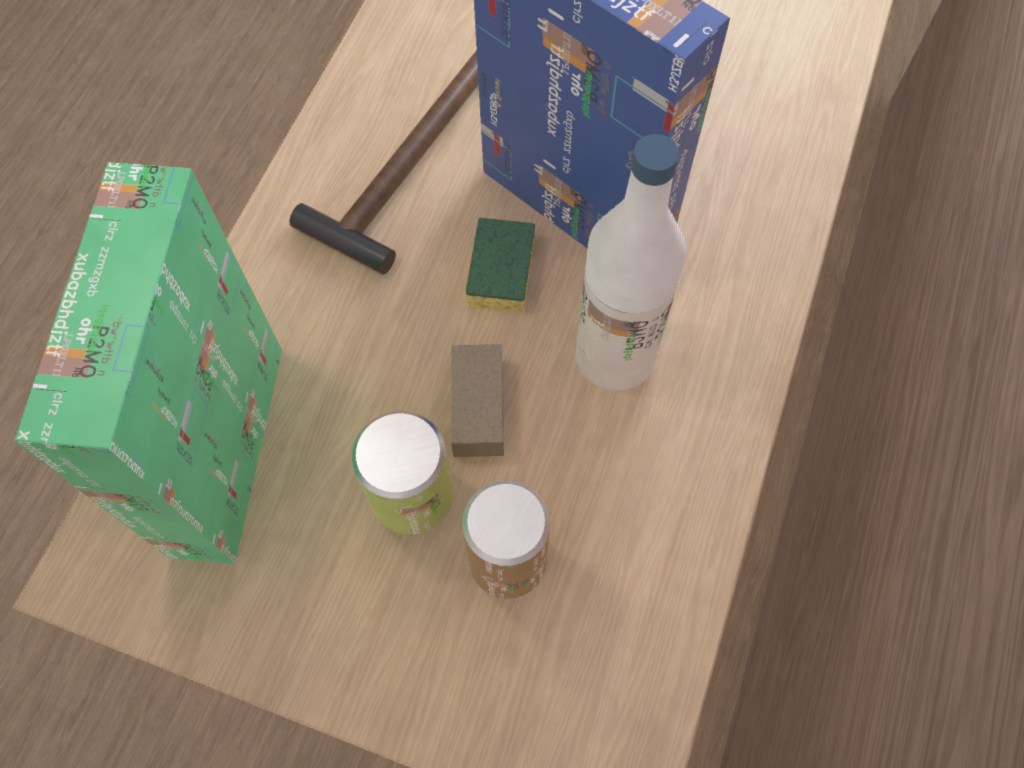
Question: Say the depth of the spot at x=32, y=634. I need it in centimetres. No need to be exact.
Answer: 164 centimeters

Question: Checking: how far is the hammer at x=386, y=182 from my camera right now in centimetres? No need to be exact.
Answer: 97 centimeters

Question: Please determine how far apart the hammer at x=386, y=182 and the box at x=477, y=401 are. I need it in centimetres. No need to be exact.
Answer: 27 centimeters

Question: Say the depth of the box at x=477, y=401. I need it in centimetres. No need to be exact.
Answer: 85 centimeters

